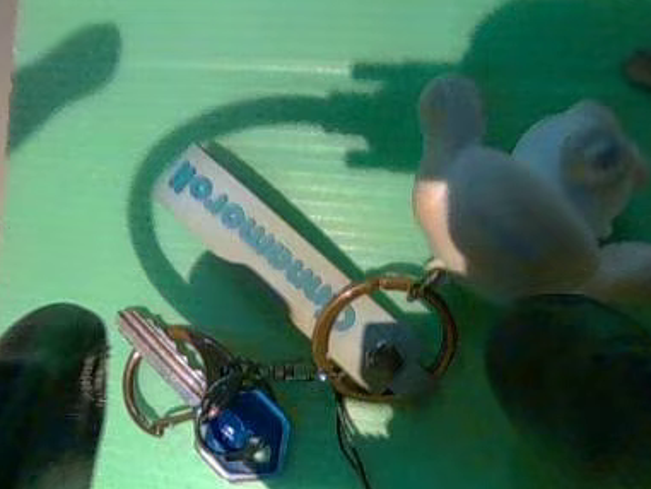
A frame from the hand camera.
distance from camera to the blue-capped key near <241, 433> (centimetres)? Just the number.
13.3
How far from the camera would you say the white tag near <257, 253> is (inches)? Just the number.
5.3
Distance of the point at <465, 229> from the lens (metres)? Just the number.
0.117
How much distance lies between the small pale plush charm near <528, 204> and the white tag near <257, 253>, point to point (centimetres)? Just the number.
5.0
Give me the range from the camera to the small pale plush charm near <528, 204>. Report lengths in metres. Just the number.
0.114
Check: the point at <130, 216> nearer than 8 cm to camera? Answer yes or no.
No
